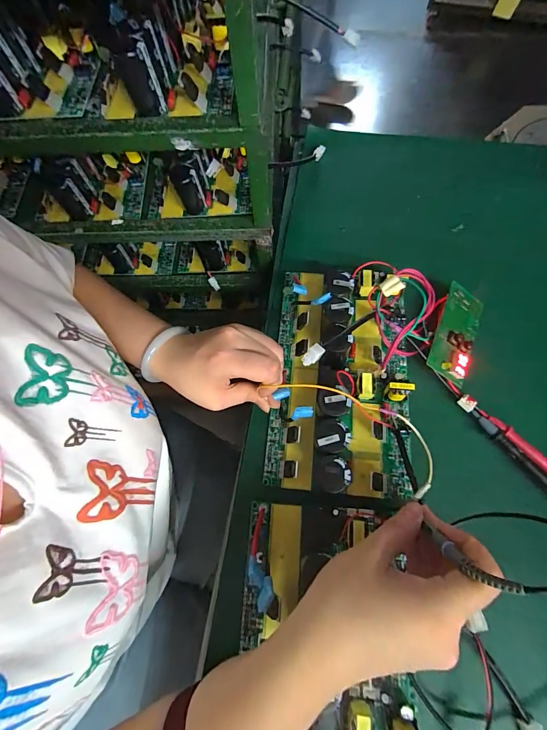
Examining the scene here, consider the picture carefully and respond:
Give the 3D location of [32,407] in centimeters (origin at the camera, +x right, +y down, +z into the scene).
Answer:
(-15.4, 2.6, 22.0)

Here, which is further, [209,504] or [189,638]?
[209,504]

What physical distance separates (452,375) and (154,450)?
0.292m

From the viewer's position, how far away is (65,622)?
21.0cm

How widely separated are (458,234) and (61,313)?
447mm

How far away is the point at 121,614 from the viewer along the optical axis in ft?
0.785

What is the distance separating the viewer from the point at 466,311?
1.174 ft

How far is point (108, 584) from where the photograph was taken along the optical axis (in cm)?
23.5

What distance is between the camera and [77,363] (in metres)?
0.247

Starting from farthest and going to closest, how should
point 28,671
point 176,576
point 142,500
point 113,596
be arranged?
1. point 176,576
2. point 142,500
3. point 113,596
4. point 28,671

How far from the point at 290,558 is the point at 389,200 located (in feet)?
1.441

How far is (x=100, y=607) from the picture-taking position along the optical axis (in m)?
0.228

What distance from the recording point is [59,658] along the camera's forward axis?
204 mm

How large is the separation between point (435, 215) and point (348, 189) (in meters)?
0.124

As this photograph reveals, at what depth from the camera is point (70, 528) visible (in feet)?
0.750

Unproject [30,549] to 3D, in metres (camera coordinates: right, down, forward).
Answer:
(-0.140, 0.105, 0.204)

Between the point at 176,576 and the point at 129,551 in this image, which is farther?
the point at 176,576

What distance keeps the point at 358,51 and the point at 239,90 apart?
2331mm

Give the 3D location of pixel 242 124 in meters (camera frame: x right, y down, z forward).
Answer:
(-0.026, -0.213, 0.284)

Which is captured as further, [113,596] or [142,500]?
[142,500]

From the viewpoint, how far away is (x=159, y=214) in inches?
16.46

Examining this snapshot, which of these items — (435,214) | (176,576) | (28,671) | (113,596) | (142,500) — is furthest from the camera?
(176,576)

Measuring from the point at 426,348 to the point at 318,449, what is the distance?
161 millimetres
